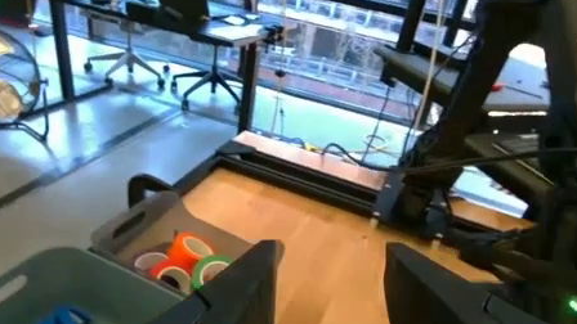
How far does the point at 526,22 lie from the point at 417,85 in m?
0.63

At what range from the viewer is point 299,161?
2.768 ft

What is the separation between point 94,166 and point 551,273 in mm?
2293

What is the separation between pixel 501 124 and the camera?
3.119 ft

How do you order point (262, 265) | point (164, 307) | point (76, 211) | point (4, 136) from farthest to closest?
point (4, 136) → point (76, 211) → point (164, 307) → point (262, 265)

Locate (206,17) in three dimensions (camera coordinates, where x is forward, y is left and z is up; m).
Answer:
(2.173, 0.418, 0.737)

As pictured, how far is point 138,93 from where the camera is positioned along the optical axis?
3210mm

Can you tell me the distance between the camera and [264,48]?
89.00 inches

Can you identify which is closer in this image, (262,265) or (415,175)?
(262,265)

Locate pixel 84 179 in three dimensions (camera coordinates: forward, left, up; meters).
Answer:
(2.119, 1.041, -0.091)

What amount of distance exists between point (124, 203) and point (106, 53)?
214.2cm

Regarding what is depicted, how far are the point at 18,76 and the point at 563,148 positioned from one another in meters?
2.75

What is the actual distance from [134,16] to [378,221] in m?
1.83

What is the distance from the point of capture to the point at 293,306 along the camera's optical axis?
1.703 feet

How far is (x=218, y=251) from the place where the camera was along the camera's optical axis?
525 millimetres

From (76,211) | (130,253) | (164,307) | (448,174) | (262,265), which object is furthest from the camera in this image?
(76,211)

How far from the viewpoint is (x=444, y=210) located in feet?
2.39

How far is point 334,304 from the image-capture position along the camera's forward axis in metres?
0.53

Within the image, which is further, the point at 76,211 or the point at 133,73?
the point at 133,73

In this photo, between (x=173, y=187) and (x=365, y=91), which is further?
(x=365, y=91)

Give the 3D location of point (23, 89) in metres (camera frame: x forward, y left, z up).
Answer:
(2.428, 1.532, 0.419)

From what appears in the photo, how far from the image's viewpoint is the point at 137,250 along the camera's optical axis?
525mm

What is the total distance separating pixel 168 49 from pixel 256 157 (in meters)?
3.17
